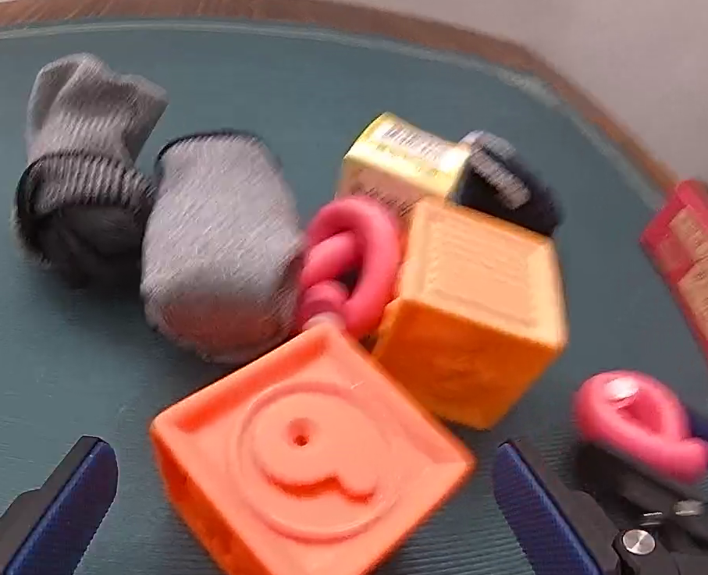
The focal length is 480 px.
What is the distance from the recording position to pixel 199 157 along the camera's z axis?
0.542ft

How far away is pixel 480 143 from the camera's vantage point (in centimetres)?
21.5

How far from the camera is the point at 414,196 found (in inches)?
7.39

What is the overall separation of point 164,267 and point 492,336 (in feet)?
0.315

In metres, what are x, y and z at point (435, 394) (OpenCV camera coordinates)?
(0.028, 0.036, 0.161)

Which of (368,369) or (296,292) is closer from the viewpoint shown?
(368,369)

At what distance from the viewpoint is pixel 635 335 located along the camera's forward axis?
239 mm

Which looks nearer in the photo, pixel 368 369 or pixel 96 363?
pixel 368 369

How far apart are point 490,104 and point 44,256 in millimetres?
403

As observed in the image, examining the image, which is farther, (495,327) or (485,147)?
(485,147)

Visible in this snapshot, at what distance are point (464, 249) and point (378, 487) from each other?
89 millimetres

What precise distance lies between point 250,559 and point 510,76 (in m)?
0.596

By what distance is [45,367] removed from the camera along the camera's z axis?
14.3 cm

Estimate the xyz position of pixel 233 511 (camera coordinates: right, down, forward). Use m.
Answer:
(-0.023, 0.043, 0.084)

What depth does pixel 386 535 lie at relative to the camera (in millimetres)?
88

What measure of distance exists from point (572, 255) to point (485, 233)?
139mm

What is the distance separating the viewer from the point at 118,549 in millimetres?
111

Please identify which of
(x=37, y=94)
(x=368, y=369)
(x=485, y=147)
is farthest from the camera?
(x=485, y=147)

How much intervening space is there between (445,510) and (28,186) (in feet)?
0.603

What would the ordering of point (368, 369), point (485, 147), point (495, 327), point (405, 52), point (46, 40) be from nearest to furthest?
point (368, 369) → point (495, 327) → point (485, 147) → point (46, 40) → point (405, 52)

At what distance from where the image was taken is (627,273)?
0.922ft

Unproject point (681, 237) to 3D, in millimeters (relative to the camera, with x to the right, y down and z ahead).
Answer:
(233, -37, 281)

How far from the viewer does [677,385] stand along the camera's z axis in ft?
0.724
